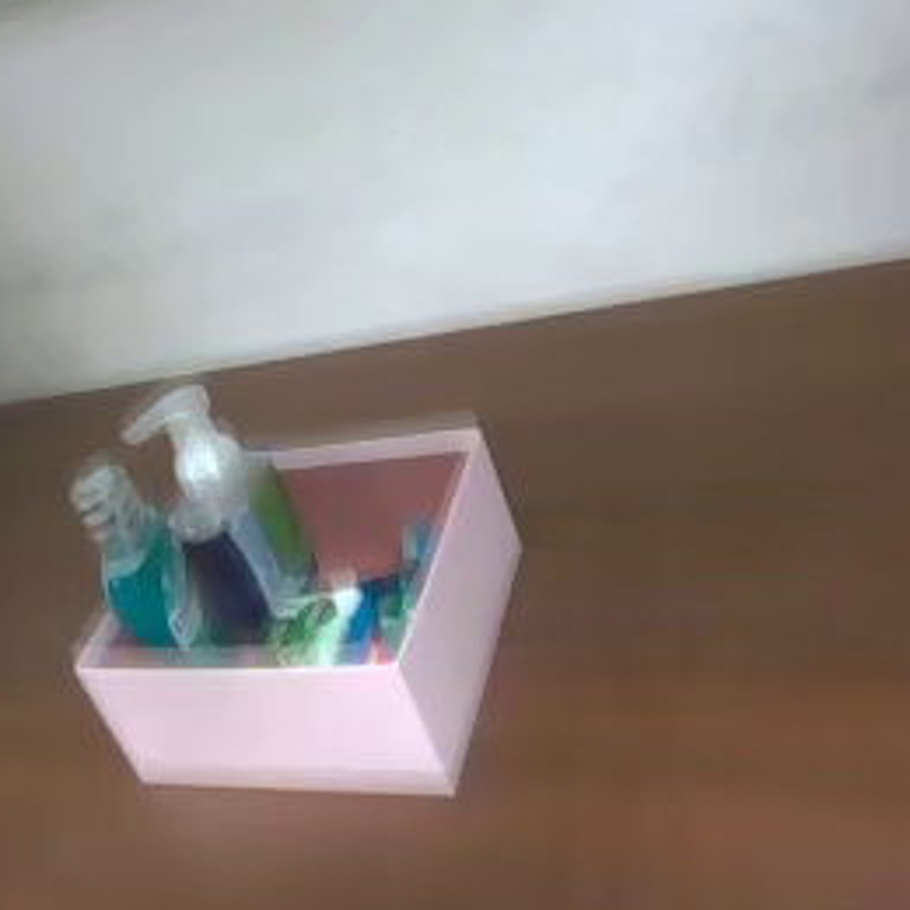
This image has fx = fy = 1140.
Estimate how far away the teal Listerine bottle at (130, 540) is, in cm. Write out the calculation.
Actual size ~ 10.8 cm
Endpoints: (102, 458), (167, 646)
Apparent size = sqrt((167 - 102)**2 + (646 - 458)**2) = 199 px
Depth = focal length * actual size / apparent size = 1140 * 10.8 / 199 = 61.9 cm
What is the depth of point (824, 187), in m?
0.834
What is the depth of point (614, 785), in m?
0.534
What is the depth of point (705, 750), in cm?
53.4
